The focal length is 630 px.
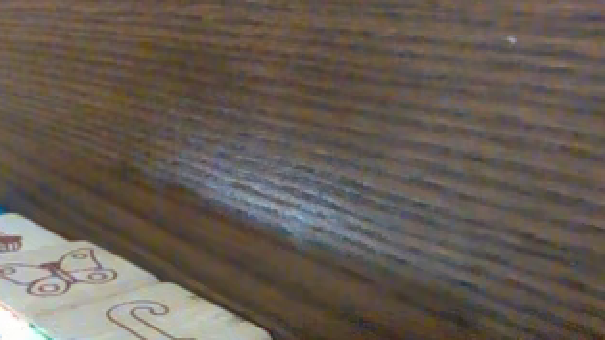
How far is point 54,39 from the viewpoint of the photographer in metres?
0.14

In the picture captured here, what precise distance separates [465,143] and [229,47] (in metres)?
0.04

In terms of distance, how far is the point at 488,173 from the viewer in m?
0.08

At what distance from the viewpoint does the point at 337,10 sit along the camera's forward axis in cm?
9.3

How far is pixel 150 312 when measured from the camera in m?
0.11

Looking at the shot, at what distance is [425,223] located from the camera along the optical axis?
3.40 inches

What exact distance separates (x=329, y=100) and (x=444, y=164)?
20 mm

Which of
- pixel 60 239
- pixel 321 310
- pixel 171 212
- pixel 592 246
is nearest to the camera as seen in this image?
pixel 592 246

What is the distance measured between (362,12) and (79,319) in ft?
0.22

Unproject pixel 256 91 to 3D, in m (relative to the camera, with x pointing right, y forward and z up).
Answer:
(-0.008, 0.104, 0.013)

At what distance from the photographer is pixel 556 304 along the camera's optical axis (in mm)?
77

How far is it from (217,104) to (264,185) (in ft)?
0.06

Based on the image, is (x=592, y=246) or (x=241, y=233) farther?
(x=241, y=233)

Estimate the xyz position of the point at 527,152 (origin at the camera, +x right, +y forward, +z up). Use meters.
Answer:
(0.026, 0.077, 0.002)

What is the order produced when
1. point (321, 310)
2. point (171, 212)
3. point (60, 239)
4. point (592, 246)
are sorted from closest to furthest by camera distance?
point (592, 246) → point (321, 310) → point (171, 212) → point (60, 239)

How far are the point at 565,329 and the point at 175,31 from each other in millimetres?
80

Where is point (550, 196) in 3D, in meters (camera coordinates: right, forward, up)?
(0.029, 0.076, -0.003)

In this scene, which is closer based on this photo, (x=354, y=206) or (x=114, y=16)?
(x=354, y=206)

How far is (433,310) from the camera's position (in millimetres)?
86

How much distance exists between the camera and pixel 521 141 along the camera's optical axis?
7.8cm

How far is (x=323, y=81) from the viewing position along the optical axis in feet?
0.31

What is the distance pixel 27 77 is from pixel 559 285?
0.425 feet

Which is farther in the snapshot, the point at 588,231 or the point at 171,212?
the point at 171,212
